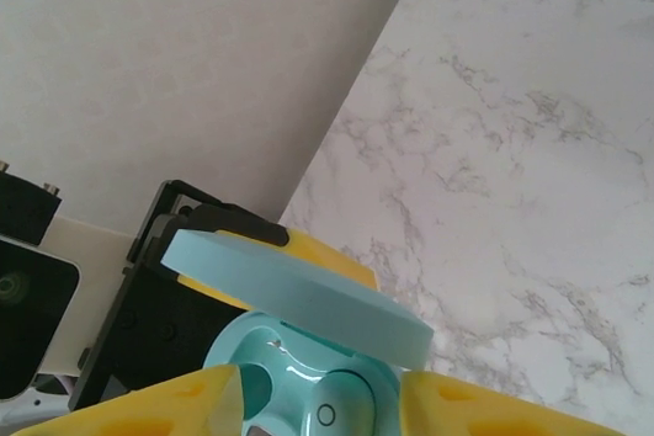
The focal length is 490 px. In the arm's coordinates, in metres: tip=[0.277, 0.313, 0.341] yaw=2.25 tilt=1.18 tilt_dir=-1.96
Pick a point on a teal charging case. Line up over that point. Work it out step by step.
Teal charging case: pixel (304, 377)
Going straight down, the gripper lands at: (336, 389)
Gap right in the picture ≈ -0.013 m
Gap up in the picture ≈ 0.004 m
Picture right, in the arm's axes = (cos(yaw), sin(yaw)) = (cos(2.25), sin(2.25)) = (-0.628, 0.778)
Picture up, in the arm's axes = (-sin(yaw), cos(yaw)) = (-0.778, -0.628)
Move = gap right × picture right + gap up × picture up = -0.013 × (-0.628, 0.778) + 0.004 × (-0.778, -0.628) = (0.005, -0.013) m
New position = tip + move = (0.277, 0.313) + (0.005, -0.013) = (0.282, 0.300) m
Length of the move = √(0.005² + (-0.013)²) = 0.014 m
Lined up before moving (within 0.02 m)? 0.014 < 0.02, so yes
